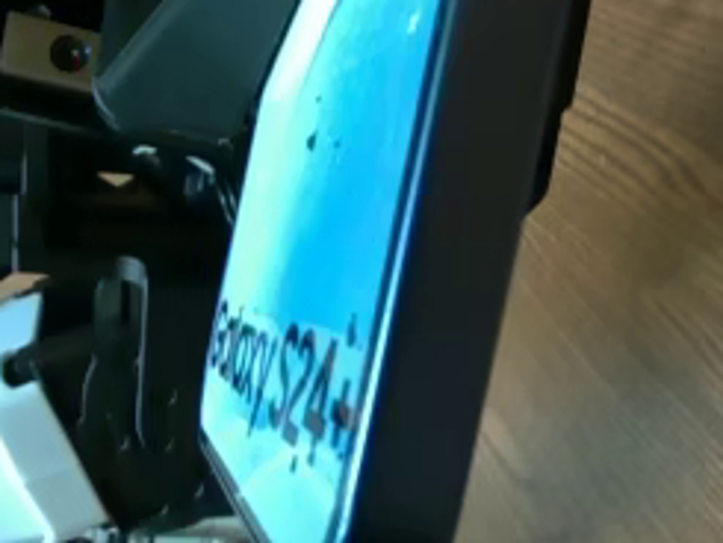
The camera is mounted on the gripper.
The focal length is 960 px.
In the real scene, the surface at <618, 364> and the surface at <190, 364> are separated by 19.8 centimetres, point to point.
The distance between the lens and the surface at <190, 364> is 23.1 centimetres.
The distance of the surface at <302, 66> from the surface at <311, 222> is about 2.5 centimetres.
From where the picture was taken, the surface at <618, 364> is about 37.0 centimetres away.
The surface at <311, 222> appears at a camera distance of 7.9 centimetres.
